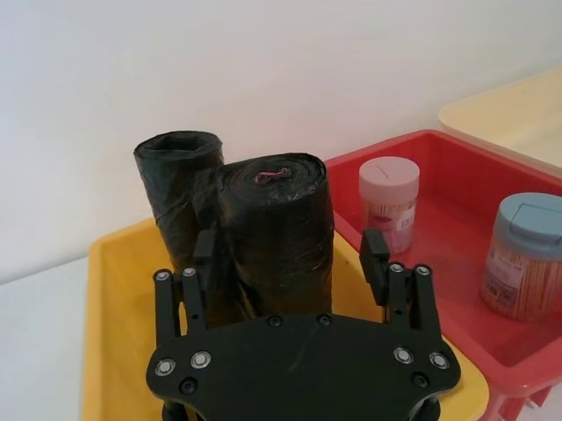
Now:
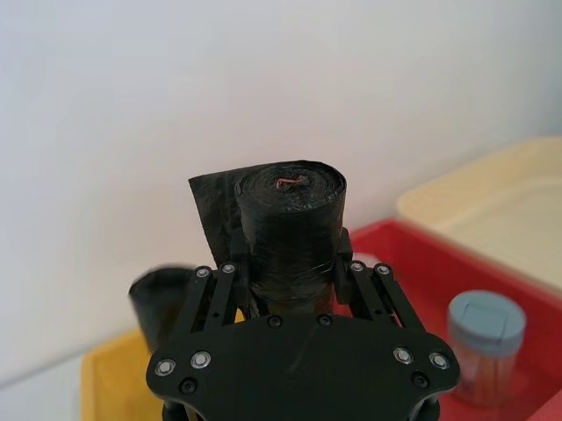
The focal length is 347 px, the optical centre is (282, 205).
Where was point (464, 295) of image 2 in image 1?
[517, 194]
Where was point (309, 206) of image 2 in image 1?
moved
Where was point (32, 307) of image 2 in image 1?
[44, 199]
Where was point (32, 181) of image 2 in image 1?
[33, 55]
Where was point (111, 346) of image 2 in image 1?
[121, 234]
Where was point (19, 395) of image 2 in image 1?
[36, 284]
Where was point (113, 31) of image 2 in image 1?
out of view
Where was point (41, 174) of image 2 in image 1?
[43, 47]
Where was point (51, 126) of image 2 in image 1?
out of view
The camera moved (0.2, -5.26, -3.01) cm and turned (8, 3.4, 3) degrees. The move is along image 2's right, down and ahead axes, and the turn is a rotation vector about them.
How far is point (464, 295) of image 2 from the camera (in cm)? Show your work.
Same point in image 1: (517, 194)
Lens distortion: small
With the camera's turn undone = (517, 194) rotated by (-8, -3.4, -3) degrees = (489, 231)
Parallax in y = 231 - 295 = -64 px
Pixels from centre = 231 - 205 = 26 px
Depth = (focal length · move down - pixels from centre · move ahead) / parallax = (347 · (-5.26) - 26 · (-3.01)) / (-64) = (-1825.22 - (-78.26)) / (-64) = -1746.96 / (-64) = 27.3 cm
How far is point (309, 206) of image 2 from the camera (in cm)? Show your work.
Same point in image 1: it moved, so can't triangulate
Estimated depth ≈ 14.0 cm
